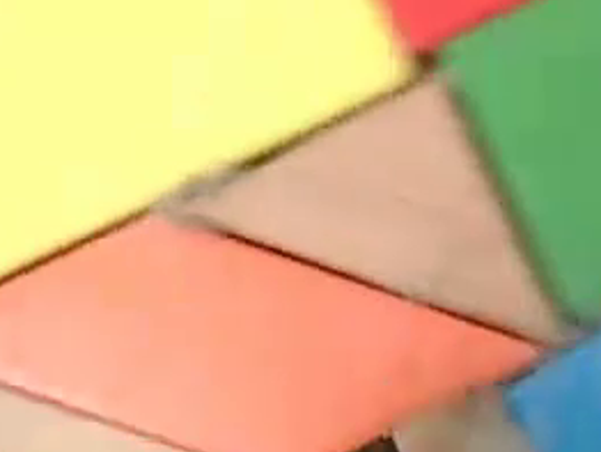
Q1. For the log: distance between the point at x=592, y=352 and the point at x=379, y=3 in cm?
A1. 5.2 cm

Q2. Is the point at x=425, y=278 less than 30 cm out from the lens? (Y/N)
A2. Y

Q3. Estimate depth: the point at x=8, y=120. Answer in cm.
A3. 14.2 cm

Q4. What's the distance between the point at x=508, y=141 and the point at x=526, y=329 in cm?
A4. 2.5 cm

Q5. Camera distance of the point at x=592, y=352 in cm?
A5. 12.7 cm

